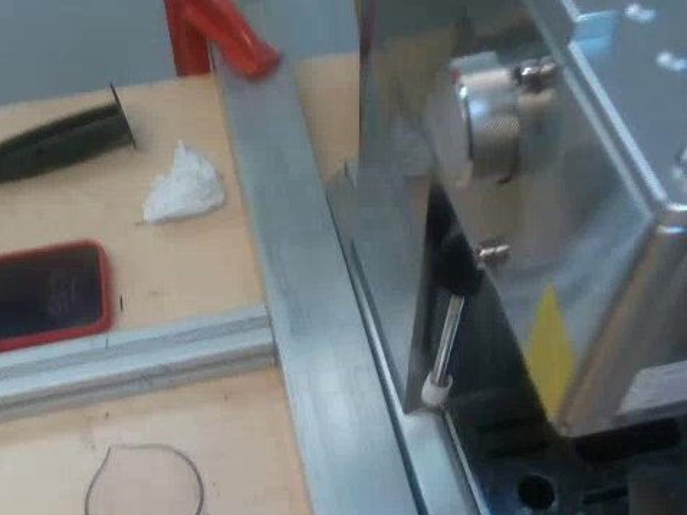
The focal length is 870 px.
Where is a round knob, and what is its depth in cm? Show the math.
Location: (492, 122)
Opposite edges: (470, 57), (475, 181)
Size in pixels = √((475 − 470)² + (181 − 57)²) = 124 px
True size ≈ 3.5 cm
Distance = focal length × true size / size in pixels = 870 × 3.5 / 124 = 24.6 cm
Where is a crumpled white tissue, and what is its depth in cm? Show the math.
Location: (183, 187)
Opposite edges: (170, 220), (208, 159)
Size in pixels = √((208 − 170)² + (220 − 159)²) = 72 px
True size ≈ 5.1 cm
Distance = focal length × true size / size in pixels = 870 × 5.1 / 72 = 61.6 cm
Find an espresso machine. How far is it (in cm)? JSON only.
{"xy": [611, 216], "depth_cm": 20.6}
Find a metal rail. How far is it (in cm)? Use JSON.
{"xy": [309, 331], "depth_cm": 50.0}
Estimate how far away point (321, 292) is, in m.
0.51
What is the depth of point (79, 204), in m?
0.63
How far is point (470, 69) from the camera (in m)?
0.25
